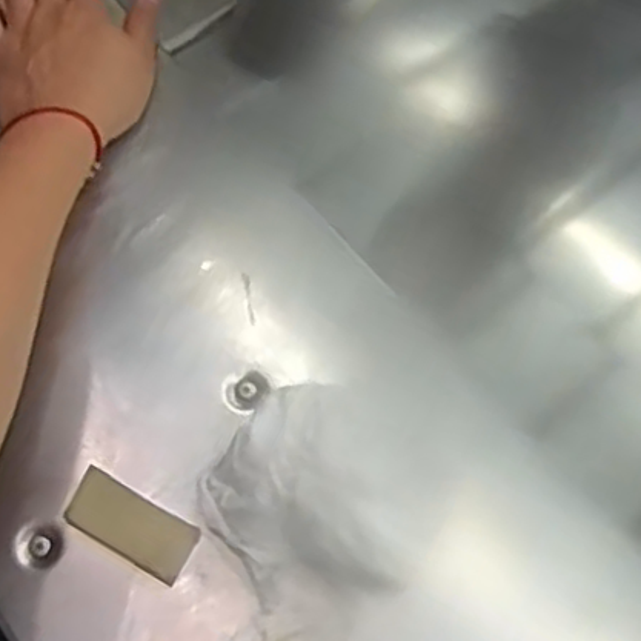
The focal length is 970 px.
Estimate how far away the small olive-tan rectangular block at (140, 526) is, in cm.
44.6
